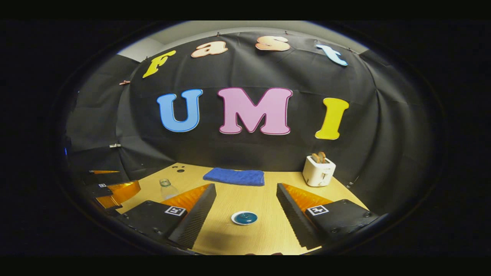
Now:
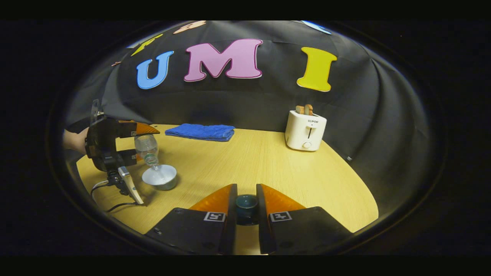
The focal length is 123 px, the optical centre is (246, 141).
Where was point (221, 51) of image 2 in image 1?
[256, 103]
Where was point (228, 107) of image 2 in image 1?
[259, 155]
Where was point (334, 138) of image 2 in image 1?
[339, 171]
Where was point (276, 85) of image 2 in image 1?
[299, 138]
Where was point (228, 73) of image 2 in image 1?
[262, 129]
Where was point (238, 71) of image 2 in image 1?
[271, 128]
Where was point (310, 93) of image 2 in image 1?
[323, 141]
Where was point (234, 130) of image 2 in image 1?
[264, 174]
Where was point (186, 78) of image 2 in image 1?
[222, 129]
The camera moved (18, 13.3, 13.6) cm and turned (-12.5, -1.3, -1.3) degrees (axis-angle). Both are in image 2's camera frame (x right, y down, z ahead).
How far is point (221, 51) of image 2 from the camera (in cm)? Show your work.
Match in image 1: (256, 103)
Lens distortion: too large to triangulate
Estimated depth: about 41.3 cm
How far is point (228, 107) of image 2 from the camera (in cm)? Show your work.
Match in image 1: (259, 155)
Lens distortion: too large to triangulate
Estimated depth: about 58.6 cm
